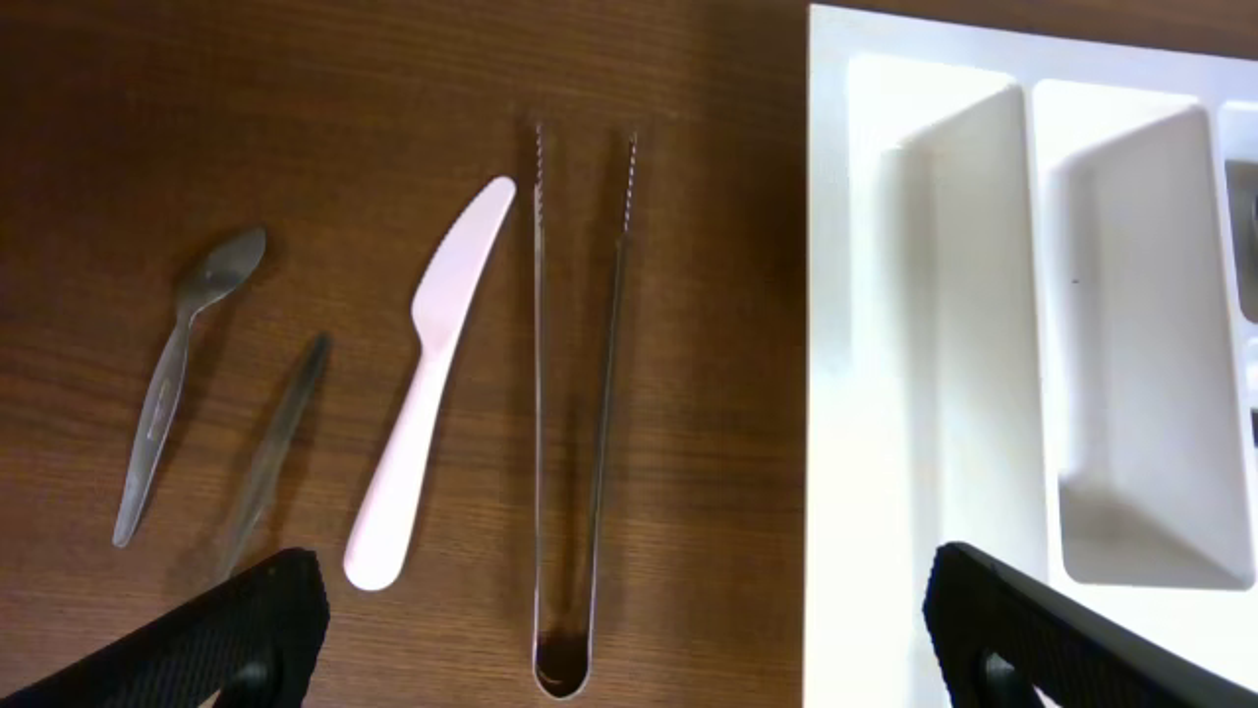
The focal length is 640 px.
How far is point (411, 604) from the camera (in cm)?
24.2
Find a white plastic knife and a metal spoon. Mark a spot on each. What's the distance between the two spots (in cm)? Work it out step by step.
White plastic knife: pixel (447, 286), depth ≈ 26.2 cm
Metal spoon: pixel (228, 264), depth ≈ 25.6 cm
Offset in the image plane ≈ 8.7 cm
Depth offset = 26.2 - 25.6 = 0.6 cm
Total distance = sqrt(offset in the image plane^2 + depth offset^2) = sqrt(8.7^2 + 0.6^2) = 8.7 cm
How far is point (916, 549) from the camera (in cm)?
26.8
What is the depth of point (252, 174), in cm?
26.4
